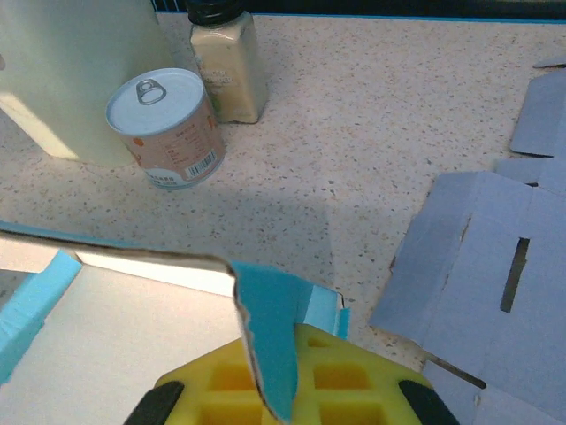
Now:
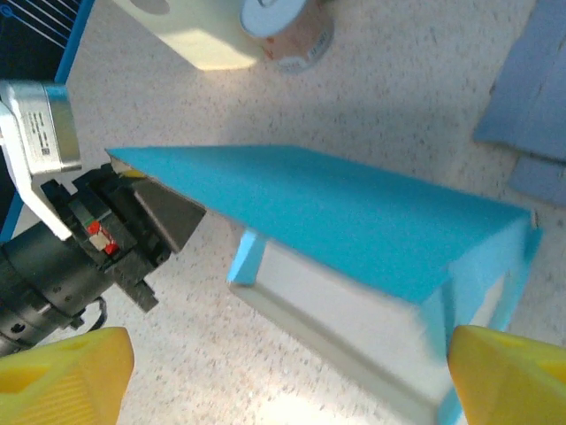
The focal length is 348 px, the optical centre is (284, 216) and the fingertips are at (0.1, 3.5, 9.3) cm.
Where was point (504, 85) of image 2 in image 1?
[405, 267]
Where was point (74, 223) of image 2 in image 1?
out of view
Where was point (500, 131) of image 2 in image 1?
[404, 322]
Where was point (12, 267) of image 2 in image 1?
out of view
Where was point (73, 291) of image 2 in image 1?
out of view
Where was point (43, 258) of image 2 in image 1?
out of view
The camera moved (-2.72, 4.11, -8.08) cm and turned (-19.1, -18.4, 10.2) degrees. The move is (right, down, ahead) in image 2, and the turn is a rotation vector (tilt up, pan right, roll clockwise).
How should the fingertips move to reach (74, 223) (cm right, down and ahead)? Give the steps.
Same point in image 1: out of view, so can't triangulate
Depth: about 18.9 cm
Right of the camera = (x - centre x) * depth / focal length = (74 - 284) * 18.9 / 348 = -11.4 cm
Down from the camera = (y - centre y) * depth / focal length = (223 - 216) * 18.9 / 348 = 0.4 cm
From the fingertips = (right, down, depth) - fingertips = (-11.4, 0.4, 18.9) - (0.1, 3.5, 9.3) = (-11.5, -3.1, 9.6) cm
Between the fingers? no
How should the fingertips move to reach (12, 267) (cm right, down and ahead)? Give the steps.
Same point in image 1: out of view, so can't triangulate
Depth: about 18.5 cm
Right of the camera: about -14.7 cm
Down from the camera: about 2.8 cm
From the fingertips = (right, down, depth) - fingertips = (-14.7, 2.8, 18.5) - (0.1, 3.5, 9.3) = (-14.8, -0.7, 9.2) cm
Between the fingers? no
